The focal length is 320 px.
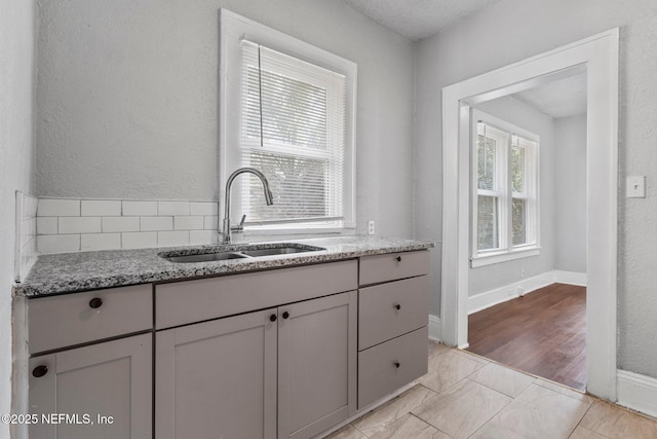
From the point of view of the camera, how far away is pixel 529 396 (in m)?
1.96

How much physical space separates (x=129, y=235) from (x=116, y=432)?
0.88 metres

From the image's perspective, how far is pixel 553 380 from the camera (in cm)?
214

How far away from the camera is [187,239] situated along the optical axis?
1.75m

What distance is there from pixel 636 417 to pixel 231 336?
2213 mm

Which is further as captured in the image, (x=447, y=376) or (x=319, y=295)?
(x=447, y=376)

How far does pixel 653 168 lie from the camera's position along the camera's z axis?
177 cm

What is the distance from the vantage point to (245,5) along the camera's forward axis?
6.37ft

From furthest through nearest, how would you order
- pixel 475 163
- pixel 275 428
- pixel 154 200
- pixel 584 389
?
pixel 475 163
pixel 584 389
pixel 154 200
pixel 275 428

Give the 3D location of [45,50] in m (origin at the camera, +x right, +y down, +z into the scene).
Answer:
(-1.23, -0.73, 1.39)

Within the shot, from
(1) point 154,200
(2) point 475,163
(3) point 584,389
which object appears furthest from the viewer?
(2) point 475,163

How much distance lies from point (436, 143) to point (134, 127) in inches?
90.7

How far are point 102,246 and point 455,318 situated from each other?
8.26 ft

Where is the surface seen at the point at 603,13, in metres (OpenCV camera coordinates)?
(1.66, -1.24, 1.93)

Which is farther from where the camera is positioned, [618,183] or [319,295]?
[618,183]

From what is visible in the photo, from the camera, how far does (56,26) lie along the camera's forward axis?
1412 mm

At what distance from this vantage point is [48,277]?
960 millimetres

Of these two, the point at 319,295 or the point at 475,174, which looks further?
the point at 475,174

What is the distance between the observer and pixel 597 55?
1.92 metres

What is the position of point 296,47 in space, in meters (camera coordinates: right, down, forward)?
(-0.22, -1.16, 2.16)

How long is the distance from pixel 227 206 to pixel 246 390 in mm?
950

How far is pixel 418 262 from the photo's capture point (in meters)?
2.00

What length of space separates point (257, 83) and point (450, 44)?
1798mm
